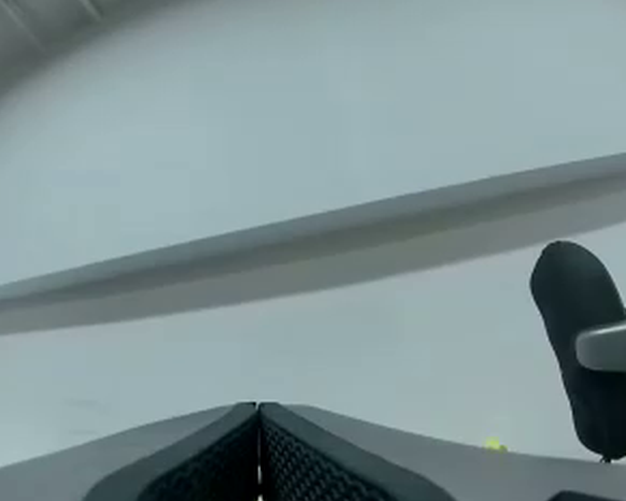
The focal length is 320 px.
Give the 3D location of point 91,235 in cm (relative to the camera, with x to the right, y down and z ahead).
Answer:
(-69.5, -4.5, 87.6)

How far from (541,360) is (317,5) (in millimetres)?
1435

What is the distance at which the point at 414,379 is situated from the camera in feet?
2.650

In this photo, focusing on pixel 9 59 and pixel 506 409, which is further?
pixel 9 59

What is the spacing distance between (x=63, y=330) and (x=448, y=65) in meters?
1.609

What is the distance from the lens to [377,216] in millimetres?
883

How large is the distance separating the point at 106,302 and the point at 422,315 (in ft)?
3.286

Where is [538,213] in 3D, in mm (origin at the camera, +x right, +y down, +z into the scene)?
(685, -105, 906)

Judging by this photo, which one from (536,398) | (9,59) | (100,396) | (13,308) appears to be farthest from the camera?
(9,59)

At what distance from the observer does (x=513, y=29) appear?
97.8 centimetres

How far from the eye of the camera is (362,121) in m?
0.897

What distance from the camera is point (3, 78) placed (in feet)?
4.639

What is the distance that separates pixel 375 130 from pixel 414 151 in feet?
0.411

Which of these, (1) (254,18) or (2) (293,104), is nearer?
(2) (293,104)

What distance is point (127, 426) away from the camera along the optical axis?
0.822 meters

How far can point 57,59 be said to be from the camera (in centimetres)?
132.6

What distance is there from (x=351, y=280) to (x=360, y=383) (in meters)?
0.277

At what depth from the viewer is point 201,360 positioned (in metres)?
0.874

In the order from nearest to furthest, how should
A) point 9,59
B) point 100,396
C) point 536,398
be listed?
point 536,398
point 100,396
point 9,59

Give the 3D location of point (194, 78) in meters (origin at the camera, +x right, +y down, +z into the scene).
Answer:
(-0.423, -0.645, 1.059)

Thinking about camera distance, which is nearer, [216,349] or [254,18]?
[216,349]

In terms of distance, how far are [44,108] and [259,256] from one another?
1364 mm

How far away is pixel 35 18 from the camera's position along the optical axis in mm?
1233
